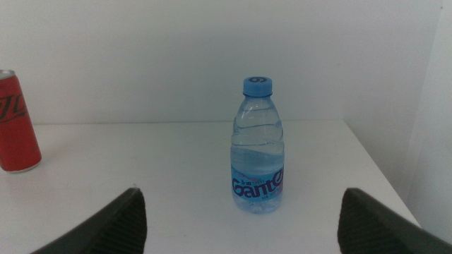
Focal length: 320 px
> The blue cap near x=256, y=84 within 0.1m of the fingers' ends? Reply YES or NO.
NO
> Lateral offset, tool tip to the bottle near x=256, y=138 in m?
right: 0.028m
> if the hand moves 0.1m straight ahead, does it still fall short of the bottle near x=256, y=138
Reply YES or NO.
YES
